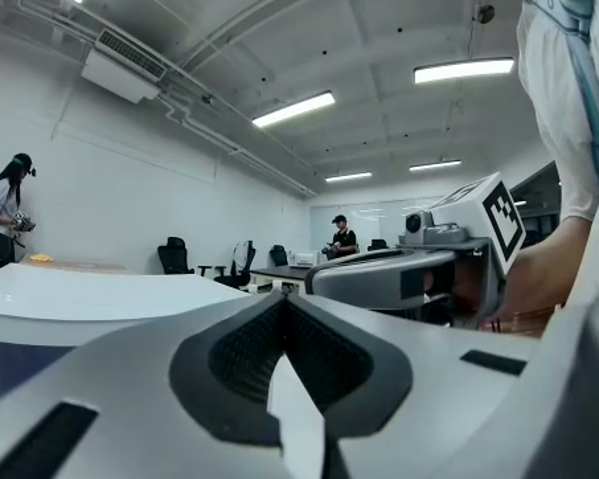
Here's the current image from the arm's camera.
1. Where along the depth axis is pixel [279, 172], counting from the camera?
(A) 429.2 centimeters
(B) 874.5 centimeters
A
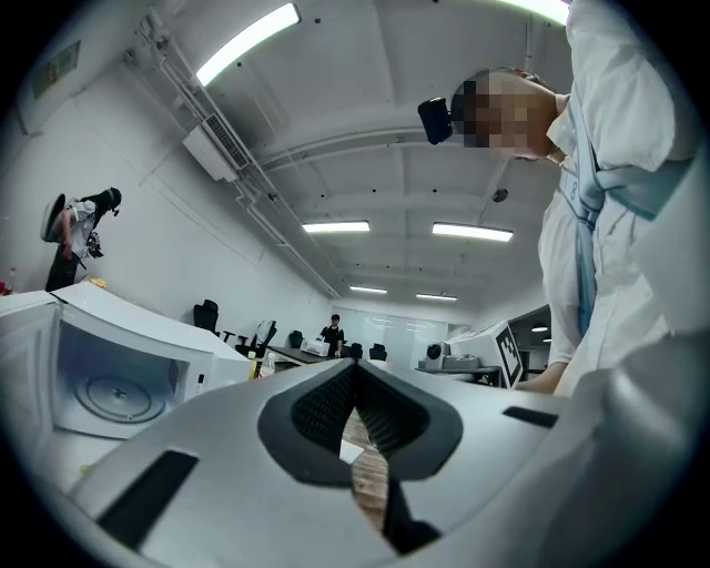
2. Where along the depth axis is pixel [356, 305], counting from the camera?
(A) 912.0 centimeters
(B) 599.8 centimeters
B
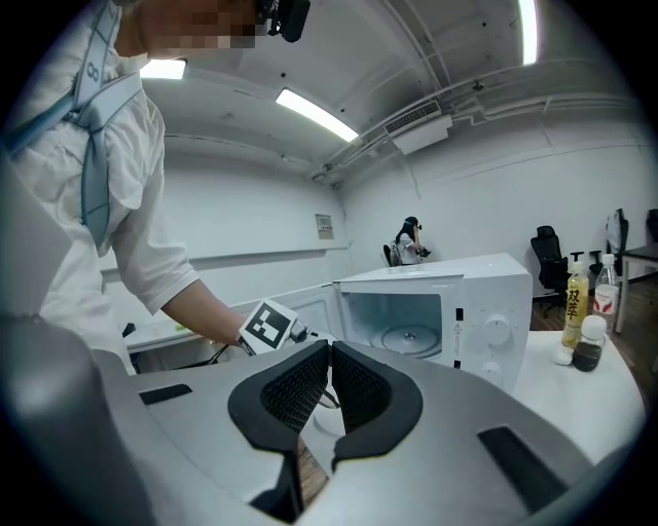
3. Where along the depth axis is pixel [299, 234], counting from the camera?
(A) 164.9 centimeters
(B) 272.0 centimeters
B
